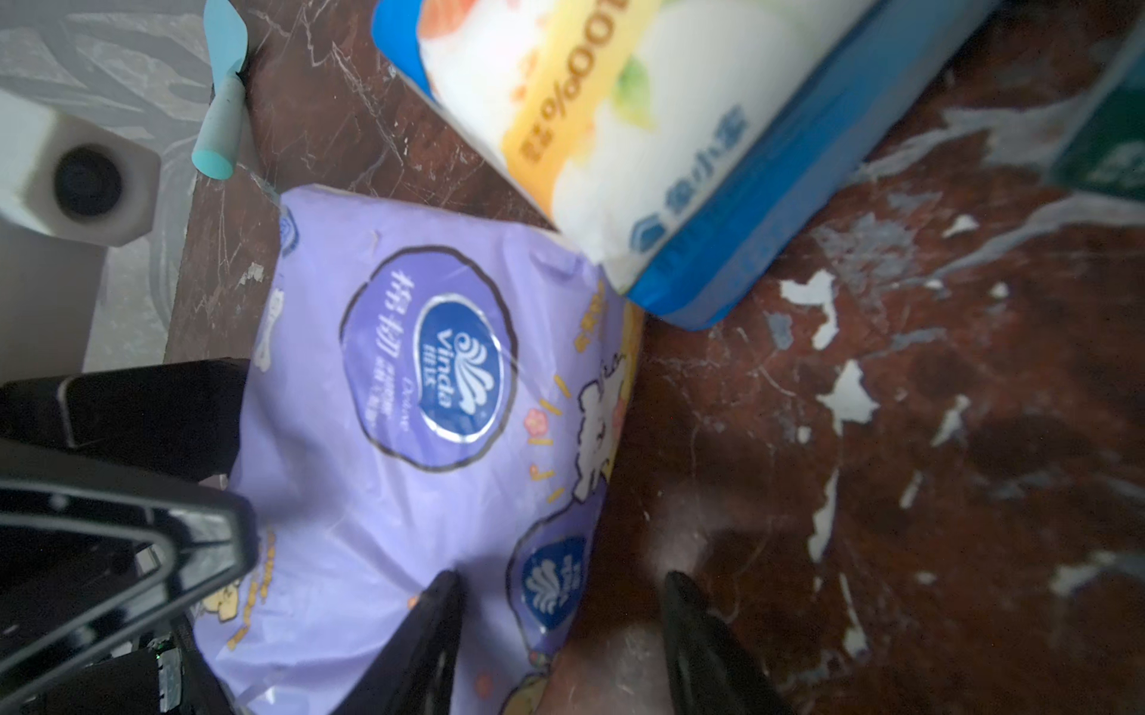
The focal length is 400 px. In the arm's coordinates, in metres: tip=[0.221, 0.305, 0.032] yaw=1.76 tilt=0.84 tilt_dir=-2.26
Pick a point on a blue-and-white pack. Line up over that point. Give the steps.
Blue-and-white pack: pixel (649, 155)
Going straight down, the gripper lands at: (561, 589)
Gap right in the image ~ 0.040 m
Gap up in the image ~ 0.068 m
Image right, in the arm's axes = (cos(yaw), sin(yaw)) = (cos(1.76), sin(1.76)) = (-0.188, 0.982)
Image up, in the arm's axes = (-sin(yaw), cos(yaw)) = (-0.982, -0.188)
Move = gap right * image right + gap up * image up = 0.040 * (-0.188, 0.982) + 0.068 * (-0.982, -0.188) = (-0.074, 0.026) m
Goal = tip + move = (0.221, 0.305) + (-0.074, 0.026) = (0.147, 0.331) m
Length of the move = sqrt((-0.074)**2 + 0.026**2) = 0.078 m
Lined up before the move (within 0.02 m)? 0.078 >= 0.02, so no
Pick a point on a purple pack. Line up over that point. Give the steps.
Purple pack: pixel (402, 384)
Going straight down, the gripper lands at: (561, 589)
Gap right in the image ~ -0.024 m
Gap up in the image ~ 0.044 m
Image right, in the arm's axes = (cos(yaw), sin(yaw)) = (cos(1.76), sin(1.76)) = (-0.188, 0.982)
Image up, in the arm's axes = (-sin(yaw), cos(yaw)) = (-0.982, -0.188)
Move = gap right * image right + gap up * image up = -0.024 * (-0.188, 0.982) + 0.044 * (-0.982, -0.188) = (-0.039, -0.032) m
Goal = tip + move = (0.221, 0.305) + (-0.039, -0.032) = (0.182, 0.273) m
Length of the move = sqrt((-0.039)**2 + (-0.032)**2) = 0.050 m
Lined up before the move (within 0.02 m)? 0.050 >= 0.02, so no
